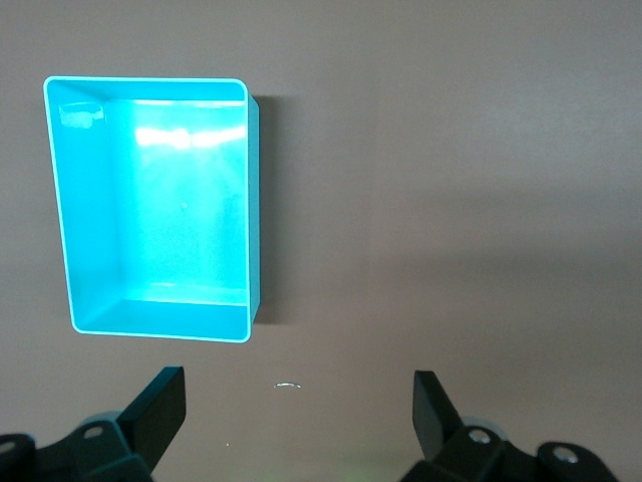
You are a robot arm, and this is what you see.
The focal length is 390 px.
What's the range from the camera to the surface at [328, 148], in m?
approx. 0.541 meters
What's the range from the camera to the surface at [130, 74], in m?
approx. 0.533 meters
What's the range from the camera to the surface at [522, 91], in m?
approx. 0.512 meters
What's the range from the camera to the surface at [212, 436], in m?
approx. 0.653 meters
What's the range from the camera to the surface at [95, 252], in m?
approx. 0.542 meters
